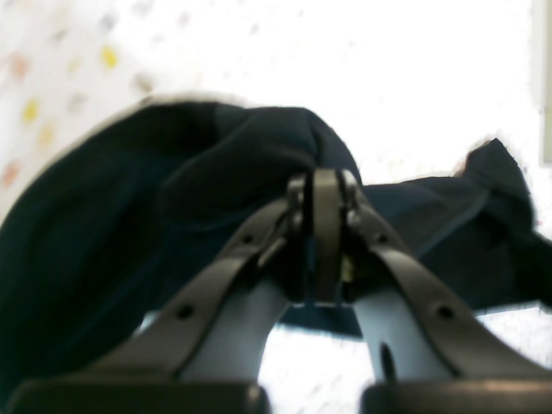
Question: Could you tell me how far apart the spot at 425,298 and the spot at 199,92 really are? Report lengths in mm.
Answer: 230 millimetres

Question: Looking at this photo, is the spot at 450,86 or the spot at 199,92 farther from where the picture was taken?
Answer: the spot at 450,86

Question: What's the camera's distance to the spot at 339,250? Report lengths in mm.
Answer: 97 millimetres

Question: Which one is farther, camera-wise: the spot at 338,68 or the spot at 436,93?
Answer: the spot at 436,93

